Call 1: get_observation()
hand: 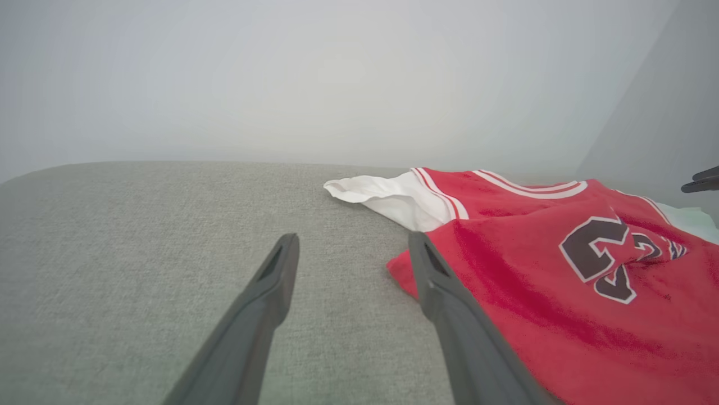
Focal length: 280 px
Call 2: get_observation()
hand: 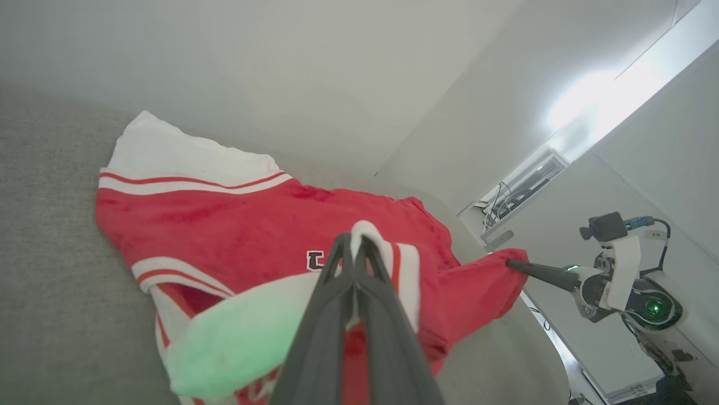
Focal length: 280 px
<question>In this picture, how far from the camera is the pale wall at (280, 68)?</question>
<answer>0.433 m</answer>
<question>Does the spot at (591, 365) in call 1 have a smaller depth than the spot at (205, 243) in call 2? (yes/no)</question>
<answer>yes</answer>
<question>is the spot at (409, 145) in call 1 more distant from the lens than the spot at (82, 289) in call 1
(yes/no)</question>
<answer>yes</answer>
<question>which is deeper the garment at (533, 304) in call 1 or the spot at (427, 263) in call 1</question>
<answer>the garment at (533, 304) in call 1</answer>
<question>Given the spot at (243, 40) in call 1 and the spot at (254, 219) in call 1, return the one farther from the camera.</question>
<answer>the spot at (243, 40) in call 1</answer>
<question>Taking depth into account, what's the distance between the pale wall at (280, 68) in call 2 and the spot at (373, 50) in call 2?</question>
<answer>0.166 m</answer>
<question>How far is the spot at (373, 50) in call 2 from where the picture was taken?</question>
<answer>0.482 m</answer>
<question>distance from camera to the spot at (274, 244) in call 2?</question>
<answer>0.237 m</answer>
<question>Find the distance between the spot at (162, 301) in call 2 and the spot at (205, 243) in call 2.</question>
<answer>0.048 m</answer>
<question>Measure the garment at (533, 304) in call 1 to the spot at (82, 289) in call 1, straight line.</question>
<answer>0.299 m</answer>
